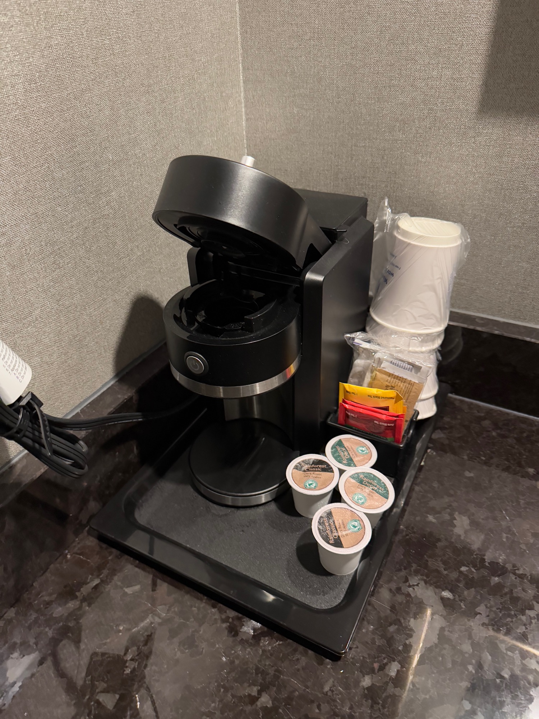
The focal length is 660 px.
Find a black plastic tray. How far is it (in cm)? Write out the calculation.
Position in the image: (240, 583)
Endpoints: (90, 525), (378, 568)
Span in pixels = √((378 − 90)² + (568 − 525)²) = 291 px
Real span ≈ 27.9 cm
Depth = focal length × real span ÷ span in pixels = 660 × 27.9 ÷ 291 = 63.3 cm
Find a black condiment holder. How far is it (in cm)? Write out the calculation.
Position in the image: (381, 443)
Endpoints: (325, 425), (405, 452)
Span in pixels = √((405 − 325)² + (452 − 425)²) = 84 px
Real span ≈ 8.7 cm
Depth = focal length × real span ÷ span in pixels = 660 × 8.7 ÷ 84 = 68.4 cm
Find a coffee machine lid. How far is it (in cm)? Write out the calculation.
Position in the image: (237, 212)
Endpoints: (162, 186), (329, 245)
Span in pixels = √((329 − 162)² + (245 − 186)²) = 177 px
Real span ≈ 14.2 cm
Depth = focal length × real span ÷ span in pixels = 660 × 14.2 ÷ 177 = 52.9 cm
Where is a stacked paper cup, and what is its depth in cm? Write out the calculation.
Position in the image: (417, 292)
Endpoints: (419, 417), (423, 218)
Span in pixels = √((423 − 419)² + (417 − 218)²) = 199 px
Real span ≈ 21.7 cm
Depth = focal length × real span ÷ span in pixels = 660 × 21.7 ÷ 199 = 72.0 cm
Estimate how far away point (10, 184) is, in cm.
56.7
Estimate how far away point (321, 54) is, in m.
0.751
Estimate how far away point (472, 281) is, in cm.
79.7
